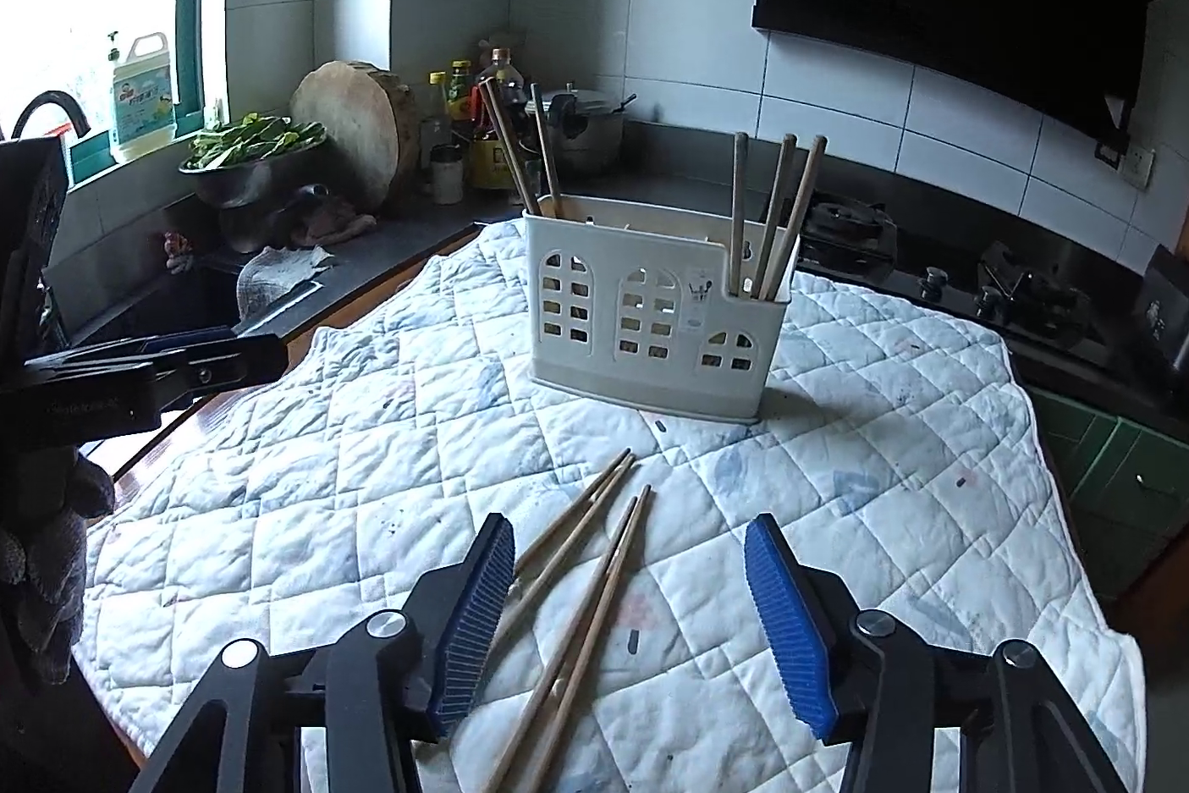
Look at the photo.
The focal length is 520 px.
In terms of the image's left and right, which way does the pot near x=582, y=118 go to reach the quilted white cloth near x=892, y=454? Answer: right
The white slotted utensil holder near x=634, y=320 is the target. Which way does the quilted white cloth near x=892, y=454 have to move in the image to reach it, right or left? Answer: left
Is the white slotted utensil holder near x=634, y=320 more than 86 mm in width? (Y/N) Answer: Y
Toward the white slotted utensil holder near x=634, y=320: does the pot near x=582, y=118 go closer to the camera or farther from the camera? Answer: closer
